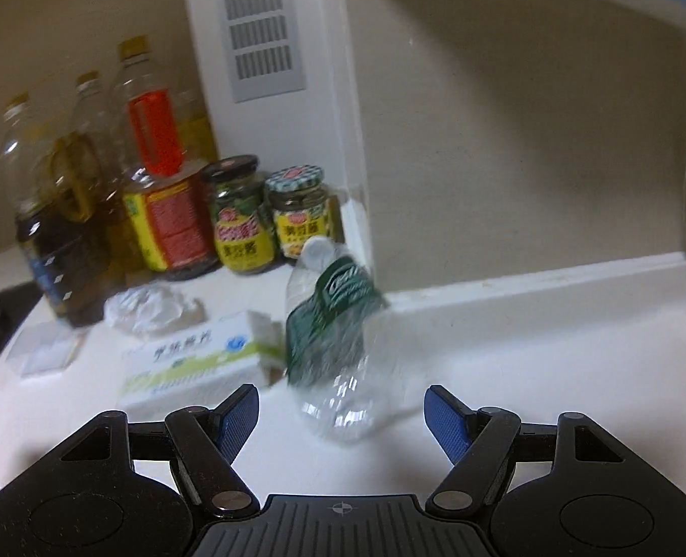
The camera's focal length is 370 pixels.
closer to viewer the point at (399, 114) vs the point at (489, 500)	The point at (489, 500).
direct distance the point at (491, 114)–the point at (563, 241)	0.110 metres.
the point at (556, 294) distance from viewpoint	0.247 metres.
